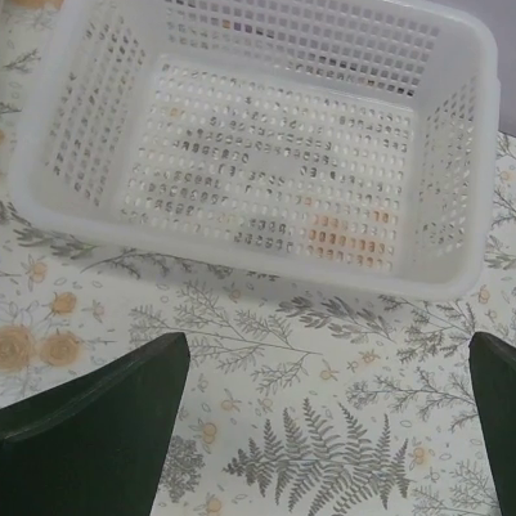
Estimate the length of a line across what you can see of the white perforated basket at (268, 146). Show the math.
Physical size ≈ 35.0 cm
Edge pixels: (40, 75), (493, 161)
Apparent size = √((493 − 40)² + (161 − 75)²) = 461 px
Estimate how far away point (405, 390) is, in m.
0.453
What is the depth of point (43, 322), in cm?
42.3
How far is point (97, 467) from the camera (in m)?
0.094
